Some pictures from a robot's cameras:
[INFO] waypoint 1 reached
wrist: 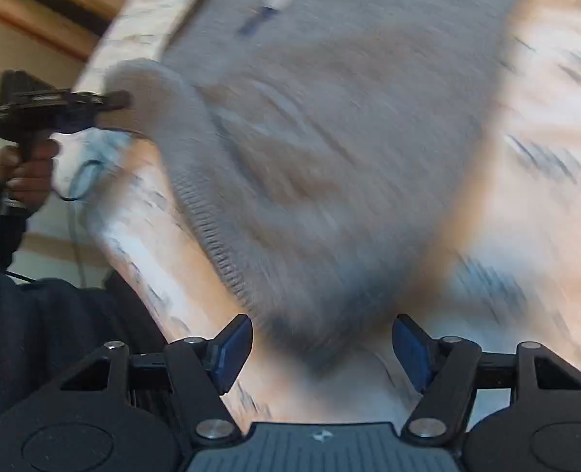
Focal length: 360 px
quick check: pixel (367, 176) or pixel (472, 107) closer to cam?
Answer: pixel (472, 107)
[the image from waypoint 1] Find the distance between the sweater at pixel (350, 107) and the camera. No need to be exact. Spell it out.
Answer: twenty-two centimetres
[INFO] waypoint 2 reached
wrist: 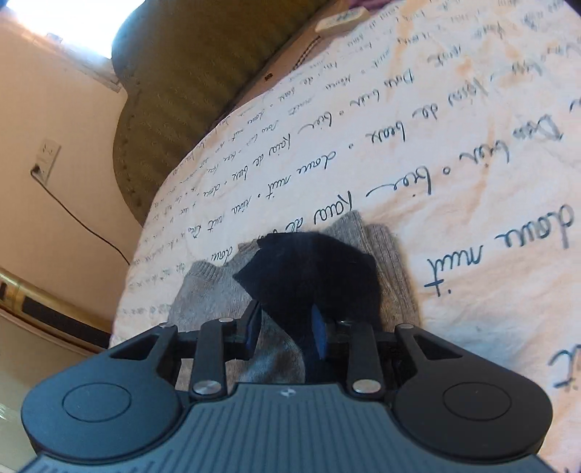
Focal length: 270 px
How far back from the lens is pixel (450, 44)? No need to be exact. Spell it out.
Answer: eighteen centimetres
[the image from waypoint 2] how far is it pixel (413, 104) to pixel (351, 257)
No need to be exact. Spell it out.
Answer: fifteen centimetres
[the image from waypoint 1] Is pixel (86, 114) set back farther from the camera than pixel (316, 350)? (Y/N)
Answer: Y
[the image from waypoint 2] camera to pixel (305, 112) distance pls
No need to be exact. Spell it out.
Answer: thirty-two centimetres
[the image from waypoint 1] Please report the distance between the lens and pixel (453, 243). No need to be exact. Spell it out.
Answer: sixteen centimetres
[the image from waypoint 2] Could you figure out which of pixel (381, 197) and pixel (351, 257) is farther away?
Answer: pixel (381, 197)
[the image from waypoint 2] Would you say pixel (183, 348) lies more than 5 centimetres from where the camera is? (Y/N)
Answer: Y
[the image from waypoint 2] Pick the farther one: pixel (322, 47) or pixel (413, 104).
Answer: pixel (322, 47)
